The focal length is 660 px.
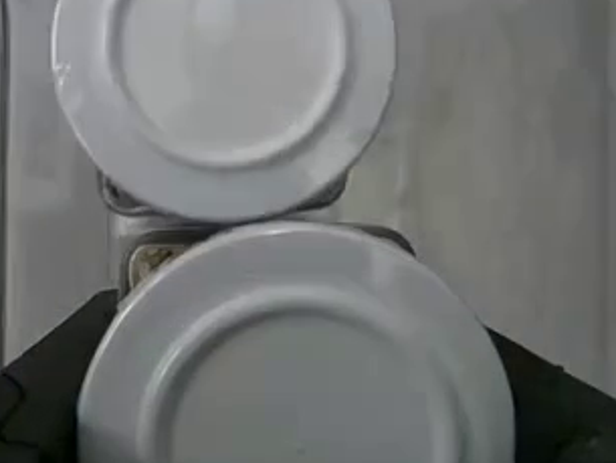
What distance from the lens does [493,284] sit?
220mm

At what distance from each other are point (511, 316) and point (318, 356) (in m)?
0.165

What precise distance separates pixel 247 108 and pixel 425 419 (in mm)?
45

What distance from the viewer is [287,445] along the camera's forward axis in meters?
0.070

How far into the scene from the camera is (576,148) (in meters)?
0.223

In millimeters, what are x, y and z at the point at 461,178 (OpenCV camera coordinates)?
(47, -17, 217)

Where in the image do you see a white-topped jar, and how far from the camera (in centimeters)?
(299, 413), 7.0 centimeters

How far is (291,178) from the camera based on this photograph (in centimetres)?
8.9

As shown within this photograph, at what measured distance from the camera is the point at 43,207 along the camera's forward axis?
193mm

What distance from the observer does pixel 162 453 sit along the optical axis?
66 millimetres

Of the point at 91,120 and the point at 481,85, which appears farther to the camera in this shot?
the point at 481,85

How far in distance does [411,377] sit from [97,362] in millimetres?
32

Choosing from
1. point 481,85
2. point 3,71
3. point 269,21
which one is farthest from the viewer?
point 481,85

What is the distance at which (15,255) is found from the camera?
192mm

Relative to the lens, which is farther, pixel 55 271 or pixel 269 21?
pixel 55 271

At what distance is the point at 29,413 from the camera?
62 mm

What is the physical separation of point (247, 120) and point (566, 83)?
164mm

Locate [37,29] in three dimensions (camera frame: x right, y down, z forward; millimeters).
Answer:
(-83, -62, 190)
